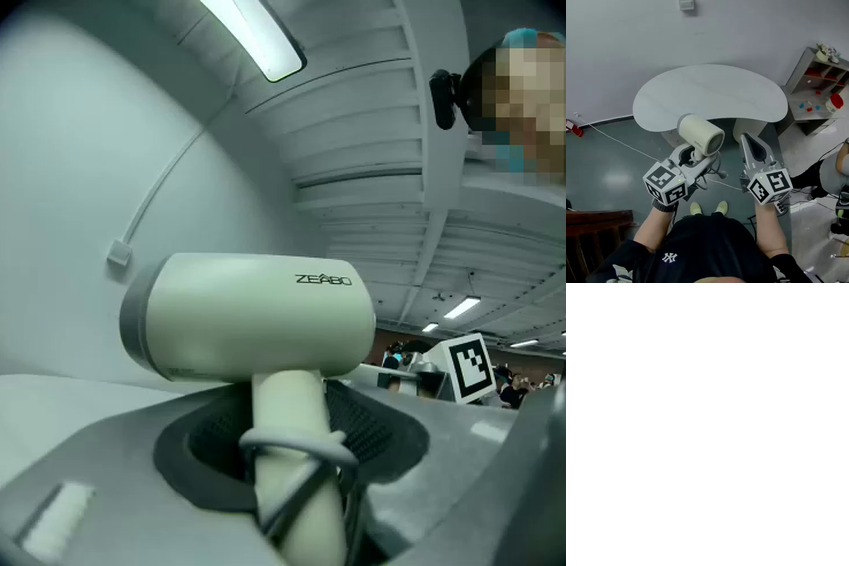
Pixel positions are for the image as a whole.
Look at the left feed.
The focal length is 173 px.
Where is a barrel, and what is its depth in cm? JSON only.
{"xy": [253, 318], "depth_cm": 8.5}
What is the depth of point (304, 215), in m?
1.675
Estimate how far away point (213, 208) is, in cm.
88.6
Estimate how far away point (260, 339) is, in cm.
8.6
